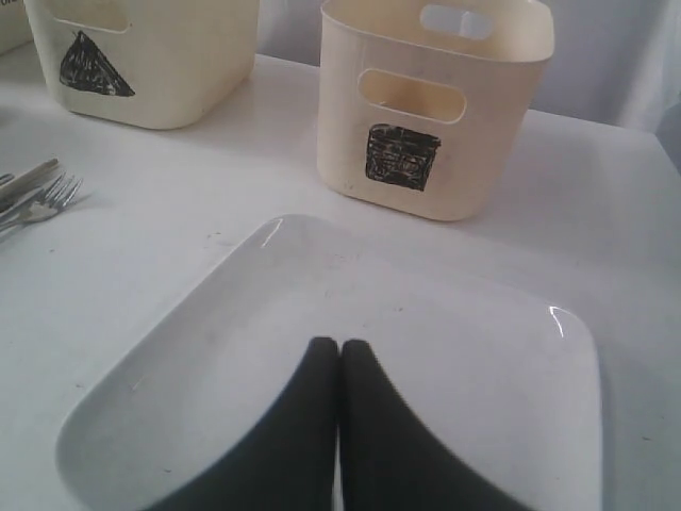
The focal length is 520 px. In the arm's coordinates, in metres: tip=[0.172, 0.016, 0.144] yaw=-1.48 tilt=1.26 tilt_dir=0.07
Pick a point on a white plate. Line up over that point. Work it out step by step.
White plate: pixel (426, 363)
Spot straight below the gripper: below the picture
Error right in the picture: about 0.070 m
Error up in the picture: about 0.137 m
Picture right, in the arm's axes = (cos(yaw), sin(yaw)) = (cos(-1.48), sin(-1.48)) = (0.091, -0.996)
Picture up, in the arm's axes = (-sin(yaw), cos(yaw)) = (0.996, 0.091)
Move = error right * picture right + error up * picture up = 0.070 * (0.091, -0.996) + 0.137 * (0.996, 0.091) = (0.143, -0.057) m
Goal = tip + move = (0.172, 0.016) + (0.143, -0.057) = (0.315, -0.041) m
Distance to move = sqrt(0.143^2 + (-0.057)^2) = 0.154 m
Lined up already (within 0.02 m)? 0.154 >= 0.02, so no
